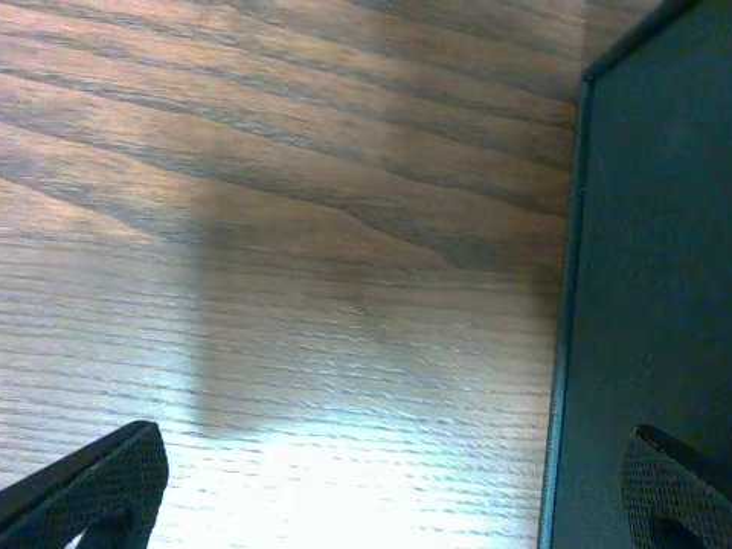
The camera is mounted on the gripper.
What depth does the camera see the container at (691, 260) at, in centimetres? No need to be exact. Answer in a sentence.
The depth is 10 cm.
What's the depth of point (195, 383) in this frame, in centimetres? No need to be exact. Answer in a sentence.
Its depth is about 14 cm.
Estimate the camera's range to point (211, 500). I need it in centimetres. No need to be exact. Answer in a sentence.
Its depth is about 15 cm.
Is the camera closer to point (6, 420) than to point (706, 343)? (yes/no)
no
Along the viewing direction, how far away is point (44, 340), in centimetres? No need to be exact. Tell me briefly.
Close to 14 cm.
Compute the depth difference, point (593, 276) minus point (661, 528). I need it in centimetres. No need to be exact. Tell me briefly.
5 cm behind.
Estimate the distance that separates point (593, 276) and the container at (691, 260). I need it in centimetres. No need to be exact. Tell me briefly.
4 cm
